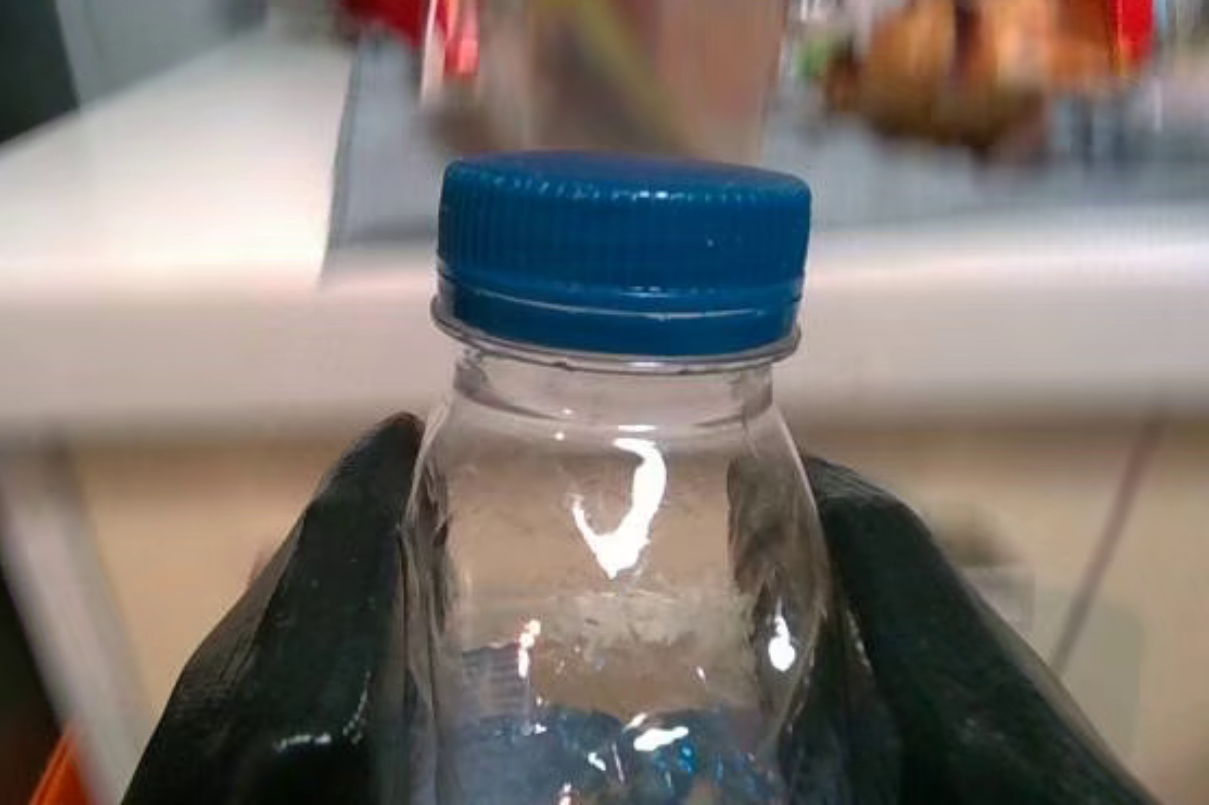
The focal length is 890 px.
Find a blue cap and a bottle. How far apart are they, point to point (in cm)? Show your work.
Blue cap: pixel (569, 252), depth ~ 6.7 cm
Bottle: pixel (637, 497), depth ~ 8.0 cm
Difference across the image ~ 2.1 cm
Depth difference = 8.0 - 6.7 = 1.3 cm
Straight-line distance = sqrt(difference across the image**2 + depth difference**2) = sqrt(2.1**2 + 1.3**2) = 2.5 cm
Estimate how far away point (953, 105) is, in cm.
23.4
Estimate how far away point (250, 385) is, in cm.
18.8
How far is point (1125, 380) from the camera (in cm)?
19.6
